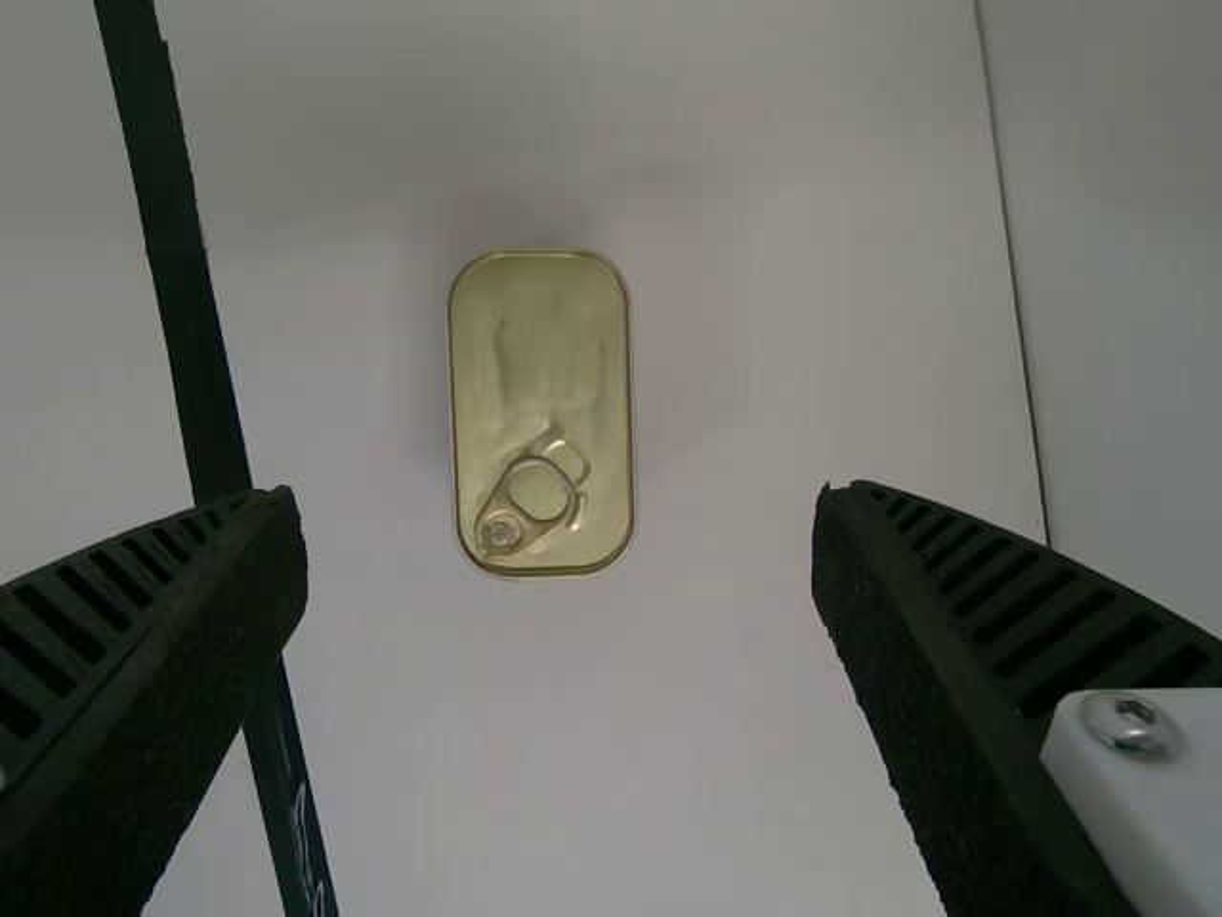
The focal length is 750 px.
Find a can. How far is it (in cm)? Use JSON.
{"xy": [541, 342], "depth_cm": 22.8}
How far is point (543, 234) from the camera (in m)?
0.274
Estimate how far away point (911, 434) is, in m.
0.297
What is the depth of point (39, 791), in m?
0.061
